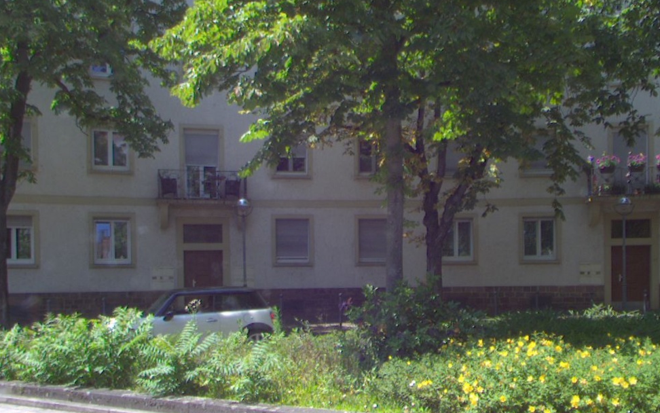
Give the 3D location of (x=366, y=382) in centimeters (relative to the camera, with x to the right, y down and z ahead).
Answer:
(40, 186, 718)

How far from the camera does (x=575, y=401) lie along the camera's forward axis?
4894 millimetres

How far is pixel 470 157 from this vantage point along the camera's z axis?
20.3 meters

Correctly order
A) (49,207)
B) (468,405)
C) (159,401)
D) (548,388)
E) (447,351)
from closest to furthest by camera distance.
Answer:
(548,388)
(468,405)
(159,401)
(447,351)
(49,207)

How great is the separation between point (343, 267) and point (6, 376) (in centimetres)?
1580

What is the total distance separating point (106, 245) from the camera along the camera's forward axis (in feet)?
75.6

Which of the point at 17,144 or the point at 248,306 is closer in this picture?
the point at 248,306

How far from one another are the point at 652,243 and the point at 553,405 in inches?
818

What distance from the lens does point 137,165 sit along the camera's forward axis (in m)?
23.1

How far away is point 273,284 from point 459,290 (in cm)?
676

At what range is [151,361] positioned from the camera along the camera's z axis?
24.7 feet

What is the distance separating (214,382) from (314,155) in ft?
54.5

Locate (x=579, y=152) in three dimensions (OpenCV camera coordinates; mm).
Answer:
(8940, -1814, 24229)

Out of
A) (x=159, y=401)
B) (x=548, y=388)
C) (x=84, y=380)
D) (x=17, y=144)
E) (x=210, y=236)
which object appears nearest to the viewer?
(x=548, y=388)

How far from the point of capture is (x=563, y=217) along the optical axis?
20619mm

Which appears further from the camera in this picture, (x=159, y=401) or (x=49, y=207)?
(x=49, y=207)

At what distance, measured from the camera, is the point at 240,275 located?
2359 cm

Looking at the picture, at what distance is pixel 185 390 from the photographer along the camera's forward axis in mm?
7405

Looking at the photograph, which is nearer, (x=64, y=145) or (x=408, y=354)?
(x=408, y=354)

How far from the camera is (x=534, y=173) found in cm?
2455

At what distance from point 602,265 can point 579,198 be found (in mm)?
2464

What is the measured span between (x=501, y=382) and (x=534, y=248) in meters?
20.2

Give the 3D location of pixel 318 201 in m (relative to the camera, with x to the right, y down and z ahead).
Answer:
(-0.41, -0.15, 24.26)
